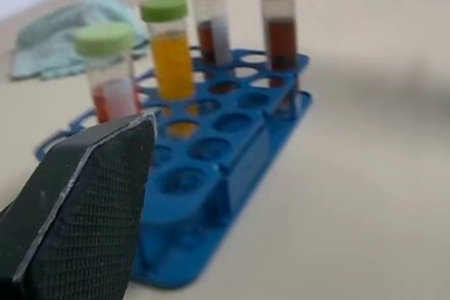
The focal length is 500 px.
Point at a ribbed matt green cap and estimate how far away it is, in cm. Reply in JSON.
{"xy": [163, 9], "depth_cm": 34.5}
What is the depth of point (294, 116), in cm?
42.0
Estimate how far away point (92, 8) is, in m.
0.643
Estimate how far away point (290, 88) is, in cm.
41.2
